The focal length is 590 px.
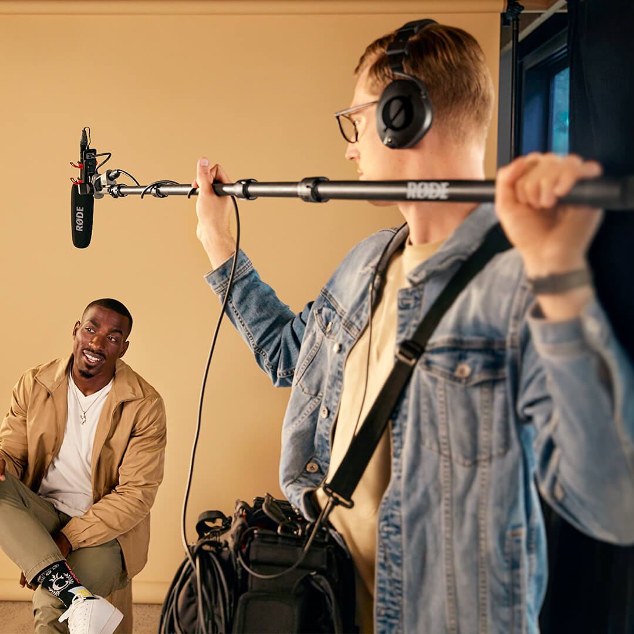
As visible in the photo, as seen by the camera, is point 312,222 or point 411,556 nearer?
point 411,556

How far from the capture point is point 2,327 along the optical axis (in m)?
2.37

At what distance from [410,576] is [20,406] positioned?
1733 mm

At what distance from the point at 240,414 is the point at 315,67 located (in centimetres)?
143

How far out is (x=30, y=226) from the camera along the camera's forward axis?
236 cm

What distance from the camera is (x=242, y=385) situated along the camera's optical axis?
8.04 ft

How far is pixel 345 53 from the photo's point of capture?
2322 mm

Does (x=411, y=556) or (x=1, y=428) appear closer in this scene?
(x=411, y=556)

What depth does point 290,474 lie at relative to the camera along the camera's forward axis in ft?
3.48

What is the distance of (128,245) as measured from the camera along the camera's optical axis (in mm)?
2400

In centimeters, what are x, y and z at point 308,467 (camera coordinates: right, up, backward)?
(-2, -27, -107)

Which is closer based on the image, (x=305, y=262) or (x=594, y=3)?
(x=594, y=3)

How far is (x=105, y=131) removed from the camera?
2342 millimetres

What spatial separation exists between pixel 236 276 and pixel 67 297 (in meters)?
1.49

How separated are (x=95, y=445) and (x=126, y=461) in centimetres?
12

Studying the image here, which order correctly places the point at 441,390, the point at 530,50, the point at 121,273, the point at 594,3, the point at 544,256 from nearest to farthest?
the point at 544,256 → the point at 441,390 → the point at 594,3 → the point at 530,50 → the point at 121,273

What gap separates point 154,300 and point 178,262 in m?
0.19

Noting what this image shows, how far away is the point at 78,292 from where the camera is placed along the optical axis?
7.86ft

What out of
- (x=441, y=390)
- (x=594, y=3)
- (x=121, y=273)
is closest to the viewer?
(x=441, y=390)

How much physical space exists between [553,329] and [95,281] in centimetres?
216

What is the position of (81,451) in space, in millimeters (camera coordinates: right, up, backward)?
(-823, -470, -2068)

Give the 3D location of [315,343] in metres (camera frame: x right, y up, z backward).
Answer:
(0.00, -0.05, -1.09)

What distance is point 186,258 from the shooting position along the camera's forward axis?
2412mm
